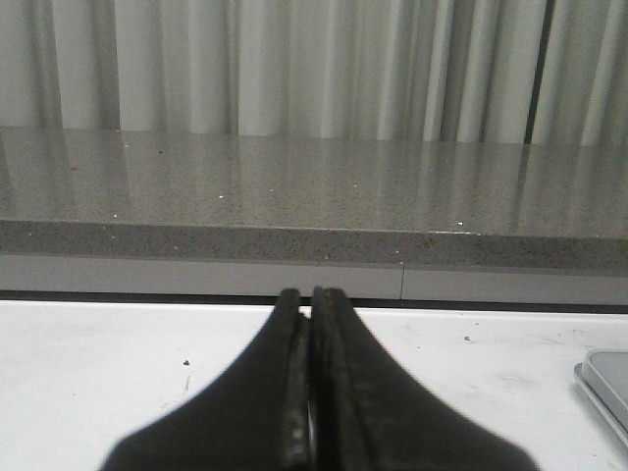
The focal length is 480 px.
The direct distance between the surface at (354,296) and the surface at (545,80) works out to 78.1 cm.
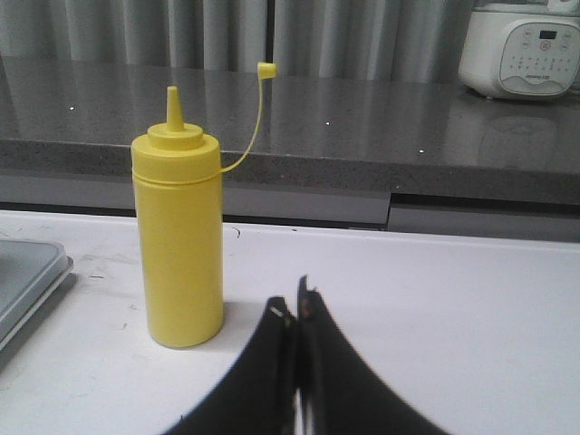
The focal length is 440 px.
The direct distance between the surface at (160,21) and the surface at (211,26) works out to 12.6 cm.
